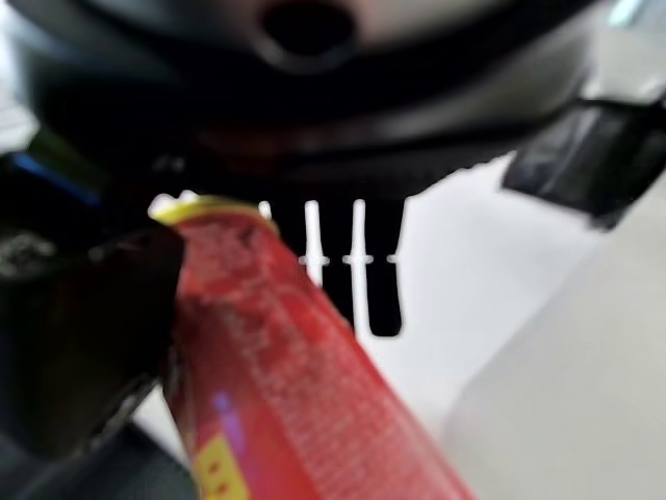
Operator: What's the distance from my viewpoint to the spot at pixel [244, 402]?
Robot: ~7.2 centimetres
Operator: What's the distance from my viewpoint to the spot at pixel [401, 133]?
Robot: ~6.4 centimetres
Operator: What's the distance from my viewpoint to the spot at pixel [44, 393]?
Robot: ~6.3 centimetres
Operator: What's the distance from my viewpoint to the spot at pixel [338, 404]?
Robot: ~7.3 centimetres
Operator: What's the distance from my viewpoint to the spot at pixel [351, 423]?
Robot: ~7.2 centimetres
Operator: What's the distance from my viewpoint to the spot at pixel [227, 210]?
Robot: ~9.1 centimetres
